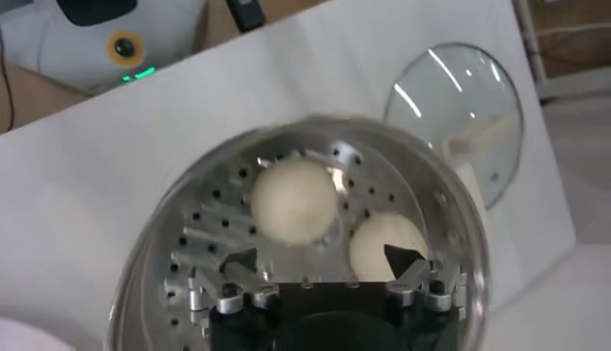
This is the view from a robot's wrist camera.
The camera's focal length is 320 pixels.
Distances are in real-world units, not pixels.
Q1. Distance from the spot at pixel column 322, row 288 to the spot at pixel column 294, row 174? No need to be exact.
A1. 4 in

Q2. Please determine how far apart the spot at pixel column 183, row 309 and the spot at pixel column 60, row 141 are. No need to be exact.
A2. 10 in

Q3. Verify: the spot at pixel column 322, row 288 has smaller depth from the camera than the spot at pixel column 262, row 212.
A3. yes

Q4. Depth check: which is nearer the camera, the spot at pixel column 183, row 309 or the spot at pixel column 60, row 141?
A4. the spot at pixel column 183, row 309

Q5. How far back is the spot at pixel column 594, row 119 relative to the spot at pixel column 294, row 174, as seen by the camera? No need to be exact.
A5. 33 in

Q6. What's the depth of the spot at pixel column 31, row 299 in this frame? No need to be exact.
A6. 14 in

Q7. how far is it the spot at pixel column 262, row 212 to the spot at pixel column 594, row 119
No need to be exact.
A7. 54 in

